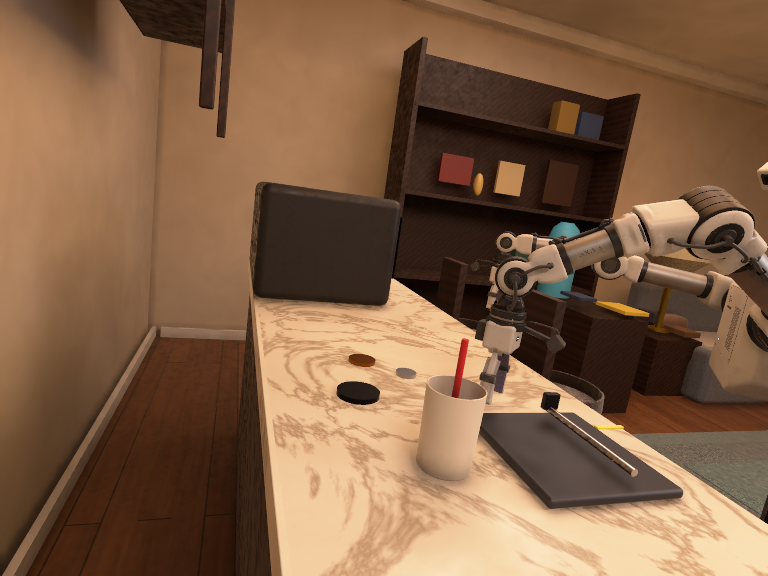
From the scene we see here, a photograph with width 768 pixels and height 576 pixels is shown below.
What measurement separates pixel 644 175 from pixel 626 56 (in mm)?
1175

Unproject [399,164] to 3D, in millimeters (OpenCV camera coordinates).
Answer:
(116, -925, 3479)

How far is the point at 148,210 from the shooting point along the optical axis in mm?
3343

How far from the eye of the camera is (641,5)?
348.5cm

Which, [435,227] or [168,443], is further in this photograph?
[435,227]

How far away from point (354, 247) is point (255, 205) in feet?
1.740

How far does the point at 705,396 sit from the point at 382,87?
146.24 inches

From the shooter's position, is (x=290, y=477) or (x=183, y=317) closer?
(x=290, y=477)

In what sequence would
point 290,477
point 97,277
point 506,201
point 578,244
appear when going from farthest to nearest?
point 506,201, point 97,277, point 578,244, point 290,477

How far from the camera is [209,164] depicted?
3569 mm

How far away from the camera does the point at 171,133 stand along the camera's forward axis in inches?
135.79

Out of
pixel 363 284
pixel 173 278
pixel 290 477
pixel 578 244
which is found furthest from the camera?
pixel 173 278

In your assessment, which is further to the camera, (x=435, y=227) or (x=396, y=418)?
(x=435, y=227)

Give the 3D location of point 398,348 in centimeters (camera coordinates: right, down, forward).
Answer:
(3.6, 15.1, 116.3)

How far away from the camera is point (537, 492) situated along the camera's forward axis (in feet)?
2.023

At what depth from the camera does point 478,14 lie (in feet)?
12.423

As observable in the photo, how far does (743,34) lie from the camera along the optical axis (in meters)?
3.717

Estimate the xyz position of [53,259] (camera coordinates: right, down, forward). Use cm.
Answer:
(-118.4, -10.2, 166.4)

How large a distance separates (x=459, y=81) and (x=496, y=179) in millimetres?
830

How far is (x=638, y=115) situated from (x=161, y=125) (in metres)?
4.329

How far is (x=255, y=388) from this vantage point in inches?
52.34

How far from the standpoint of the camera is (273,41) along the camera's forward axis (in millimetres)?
3509

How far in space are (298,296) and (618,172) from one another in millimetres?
3473
